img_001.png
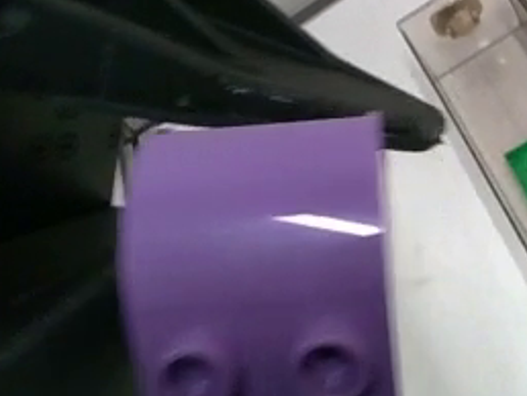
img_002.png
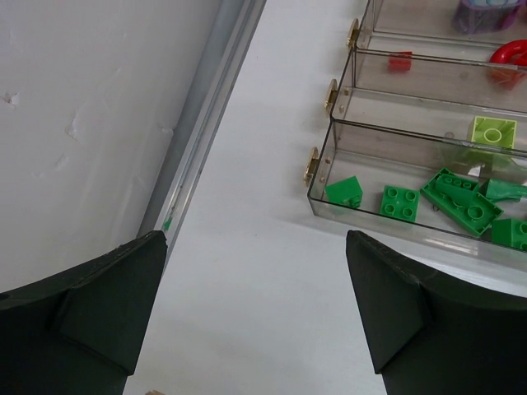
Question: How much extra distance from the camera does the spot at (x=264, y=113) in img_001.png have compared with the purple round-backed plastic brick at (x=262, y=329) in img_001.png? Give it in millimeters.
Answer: 41 millimetres

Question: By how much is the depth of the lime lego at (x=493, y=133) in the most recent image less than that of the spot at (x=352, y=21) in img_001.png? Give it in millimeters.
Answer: 390 millimetres

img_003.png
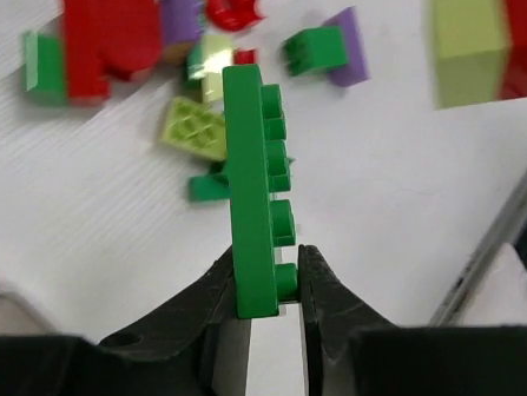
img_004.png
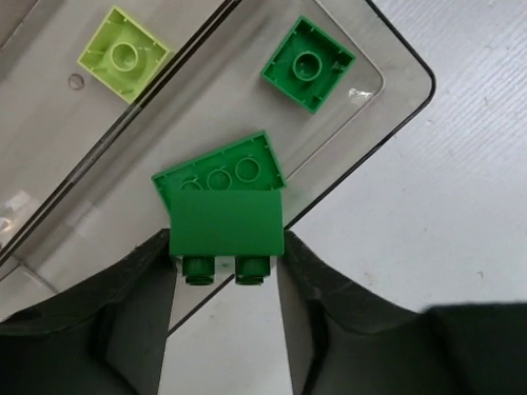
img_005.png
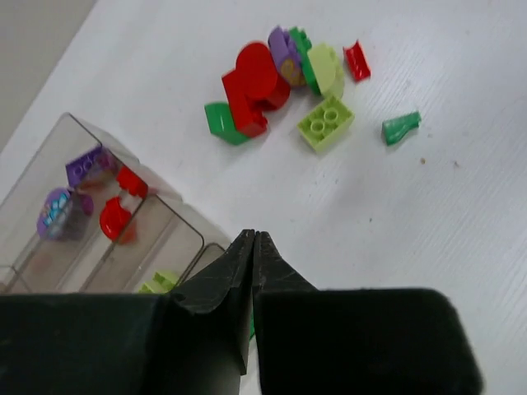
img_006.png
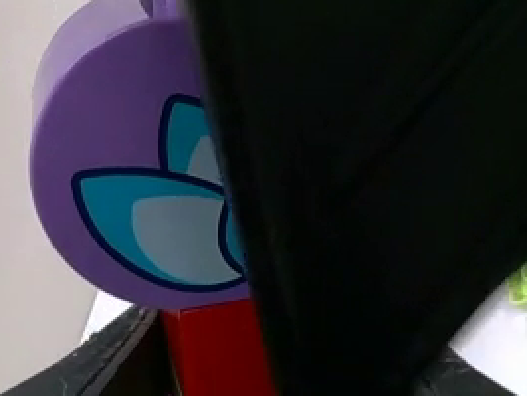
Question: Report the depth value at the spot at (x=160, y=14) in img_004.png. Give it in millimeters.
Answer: 201 millimetres

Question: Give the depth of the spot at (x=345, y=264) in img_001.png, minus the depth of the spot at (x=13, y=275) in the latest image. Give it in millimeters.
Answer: -528 millimetres

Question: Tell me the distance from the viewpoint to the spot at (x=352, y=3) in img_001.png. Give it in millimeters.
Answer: 676 millimetres

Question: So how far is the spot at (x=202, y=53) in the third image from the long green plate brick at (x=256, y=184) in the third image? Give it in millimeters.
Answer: 234 millimetres

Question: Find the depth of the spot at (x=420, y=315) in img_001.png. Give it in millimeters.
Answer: 498 millimetres

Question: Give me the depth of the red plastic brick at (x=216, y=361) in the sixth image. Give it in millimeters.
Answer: 113 millimetres

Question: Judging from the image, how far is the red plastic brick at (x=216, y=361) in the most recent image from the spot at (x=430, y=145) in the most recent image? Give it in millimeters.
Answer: 49 millimetres

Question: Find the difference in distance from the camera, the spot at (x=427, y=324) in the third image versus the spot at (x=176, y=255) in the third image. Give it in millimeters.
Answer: 124 millimetres

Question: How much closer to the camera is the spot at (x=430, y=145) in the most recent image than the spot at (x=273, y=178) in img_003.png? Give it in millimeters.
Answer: 44 millimetres

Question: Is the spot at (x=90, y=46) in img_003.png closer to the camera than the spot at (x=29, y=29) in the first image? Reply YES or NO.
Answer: NO

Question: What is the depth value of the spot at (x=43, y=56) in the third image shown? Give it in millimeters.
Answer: 262 millimetres

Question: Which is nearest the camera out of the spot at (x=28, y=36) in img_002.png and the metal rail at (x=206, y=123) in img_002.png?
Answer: the spot at (x=28, y=36) in img_002.png

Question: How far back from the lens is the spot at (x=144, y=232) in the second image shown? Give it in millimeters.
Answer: 432 millimetres

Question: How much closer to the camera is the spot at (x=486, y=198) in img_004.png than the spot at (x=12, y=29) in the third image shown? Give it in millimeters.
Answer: 63 millimetres

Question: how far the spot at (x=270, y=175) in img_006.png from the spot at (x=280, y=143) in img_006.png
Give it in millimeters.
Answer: 4 millimetres

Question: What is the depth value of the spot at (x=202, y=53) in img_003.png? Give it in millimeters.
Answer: 320 millimetres

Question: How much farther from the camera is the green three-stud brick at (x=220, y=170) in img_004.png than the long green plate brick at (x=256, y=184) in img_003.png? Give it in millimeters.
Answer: 94 millimetres

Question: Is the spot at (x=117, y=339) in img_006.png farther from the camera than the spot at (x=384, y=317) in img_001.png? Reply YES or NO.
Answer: YES

